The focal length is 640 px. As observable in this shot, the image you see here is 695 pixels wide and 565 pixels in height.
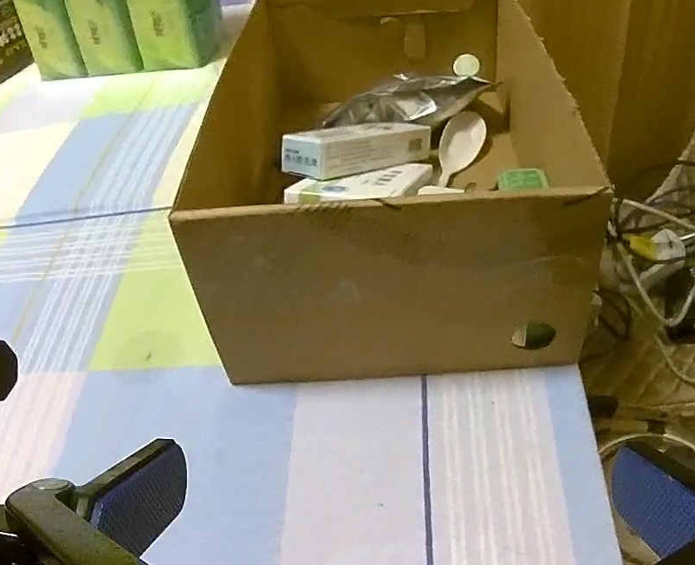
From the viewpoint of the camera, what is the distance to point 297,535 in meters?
0.316

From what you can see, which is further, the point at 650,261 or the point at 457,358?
the point at 650,261

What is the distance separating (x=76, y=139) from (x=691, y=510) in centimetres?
67.8

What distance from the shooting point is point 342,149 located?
0.438 metres

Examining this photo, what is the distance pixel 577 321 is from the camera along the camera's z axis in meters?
0.342

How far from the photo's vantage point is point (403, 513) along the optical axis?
0.318 m

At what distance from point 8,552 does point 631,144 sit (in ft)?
3.626

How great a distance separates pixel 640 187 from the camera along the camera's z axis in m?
1.066

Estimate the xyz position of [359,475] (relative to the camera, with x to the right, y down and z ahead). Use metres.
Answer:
(0.006, 0.103, 0.339)

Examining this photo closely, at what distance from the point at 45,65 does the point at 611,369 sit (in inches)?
32.54

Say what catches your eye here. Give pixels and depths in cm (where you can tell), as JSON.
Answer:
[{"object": "crumpled silver foil pouch", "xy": [402, 98], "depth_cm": 50.8}, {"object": "white plastic spoon", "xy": [463, 146], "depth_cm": 52.1}, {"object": "small green packet", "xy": [524, 181]}, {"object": "open brown cardboard box", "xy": [402, 289], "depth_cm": 33.0}, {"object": "small round white disc", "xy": [467, 65]}]

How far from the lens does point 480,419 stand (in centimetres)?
35.4

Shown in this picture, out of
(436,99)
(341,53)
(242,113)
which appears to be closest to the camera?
(242,113)

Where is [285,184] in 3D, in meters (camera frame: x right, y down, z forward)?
(-0.052, -0.081, 0.539)

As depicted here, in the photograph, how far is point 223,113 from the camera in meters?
0.407

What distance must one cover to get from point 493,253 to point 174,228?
154 millimetres

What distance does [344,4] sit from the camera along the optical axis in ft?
1.774

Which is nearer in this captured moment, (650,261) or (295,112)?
(295,112)
